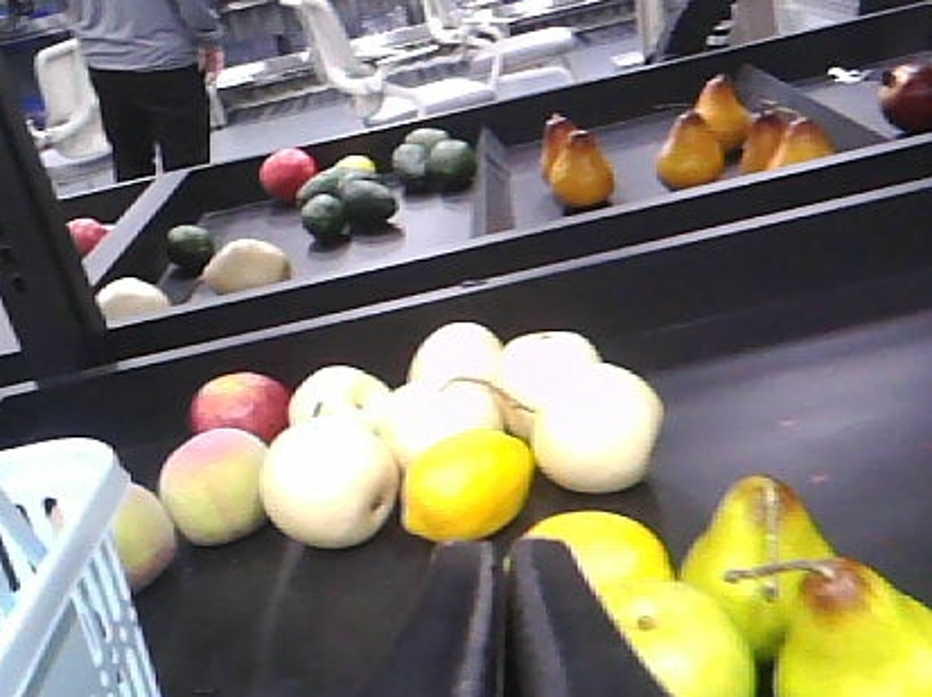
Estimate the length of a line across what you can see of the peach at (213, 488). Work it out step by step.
True span ≈ 7.8 cm
Opposite edges: (213, 429), (213, 544)
Apparent span = 544 - 429 = 115 px
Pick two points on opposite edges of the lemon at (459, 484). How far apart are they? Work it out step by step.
True span ≈ 7.7 cm
Opposite edges: (405, 484), (531, 484)
Apparent span = 531 - 405 = 126 px
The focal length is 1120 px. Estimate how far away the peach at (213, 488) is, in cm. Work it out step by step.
Distance from the camera = focal length × true span / apparent span = 1120 × 7.8 / 115 = 76.0 cm
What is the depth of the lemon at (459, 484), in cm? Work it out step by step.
Distance from the camera = focal length × true span / apparent span = 1120 × 7.7 / 126 = 68.4 cm
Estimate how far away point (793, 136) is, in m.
1.10
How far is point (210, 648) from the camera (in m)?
0.64
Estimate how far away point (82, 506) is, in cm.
48.1
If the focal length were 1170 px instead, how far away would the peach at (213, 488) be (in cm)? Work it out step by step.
Distance from the camera = focal length × true span / apparent span = 1170 × 7.8 / 115 = 79.4 cm
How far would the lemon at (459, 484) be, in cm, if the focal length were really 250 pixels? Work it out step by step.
Distance from the camera = focal length × true span / apparent span = 250 × 7.7 / 126 = 15.3 cm
